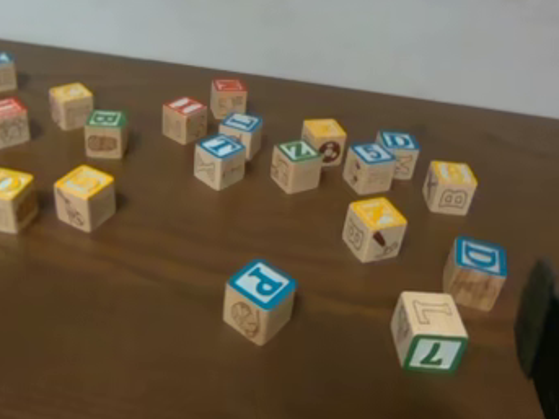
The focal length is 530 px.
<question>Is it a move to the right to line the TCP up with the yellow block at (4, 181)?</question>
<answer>no</answer>
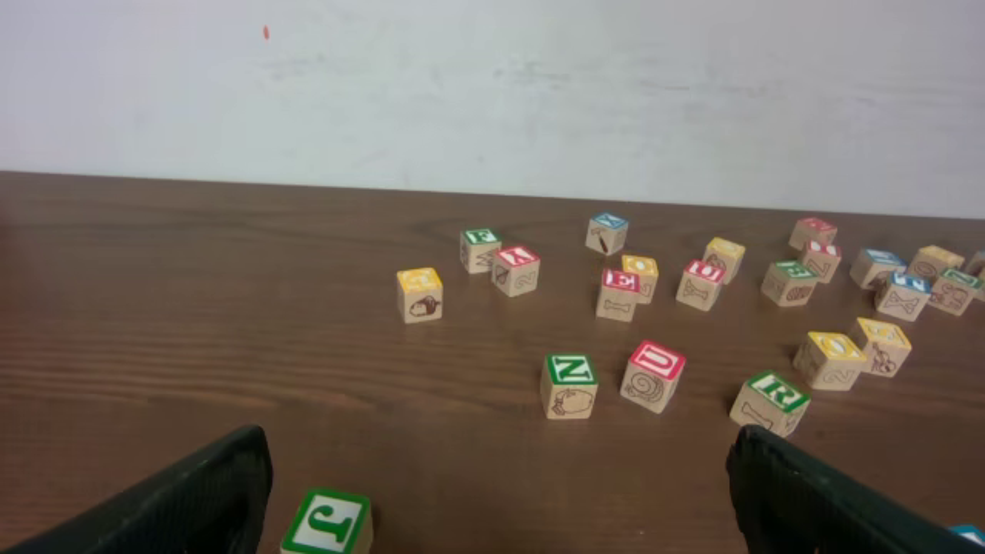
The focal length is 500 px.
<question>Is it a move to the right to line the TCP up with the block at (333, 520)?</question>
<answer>no</answer>
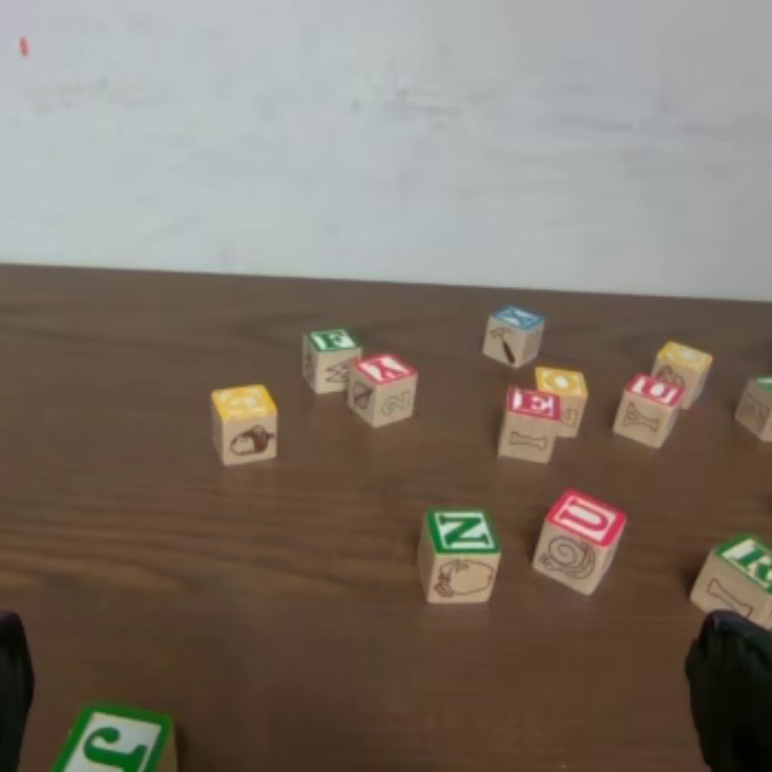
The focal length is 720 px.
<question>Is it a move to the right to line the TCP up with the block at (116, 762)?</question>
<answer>no</answer>
